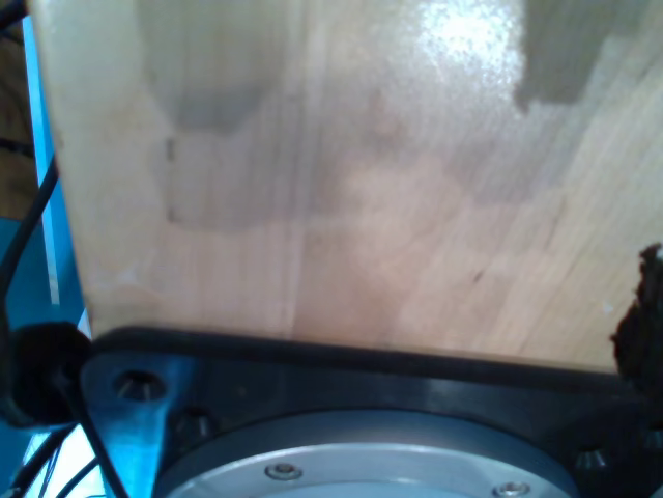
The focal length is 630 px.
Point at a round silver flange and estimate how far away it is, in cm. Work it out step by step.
Position in the image: (365, 453)
Edges: (188, 454), (545, 454)
Span in the image = 545 - 188 = 357 px
Real span ≈ 8.4 cm
Distance = focal length · real span / span in the image = 630 · 8.4 / 357 = 14.8 cm
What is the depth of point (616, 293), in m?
0.13
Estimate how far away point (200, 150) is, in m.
0.10
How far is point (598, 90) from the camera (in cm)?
9.7
